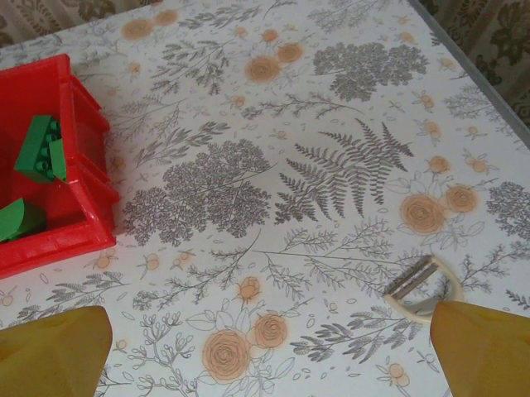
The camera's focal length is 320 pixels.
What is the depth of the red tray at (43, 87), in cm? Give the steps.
Physical size ≈ 18.7 cm
Edge pixels: (59, 55), (59, 260)
Size in pixels = 260 − 55 = 205 px
Distance from the camera = focal length × physical size / size in pixels = 320 × 18.7 / 205 = 29.2 cm
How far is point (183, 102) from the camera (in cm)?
36.8
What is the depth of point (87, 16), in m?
0.440
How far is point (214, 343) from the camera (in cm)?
26.9
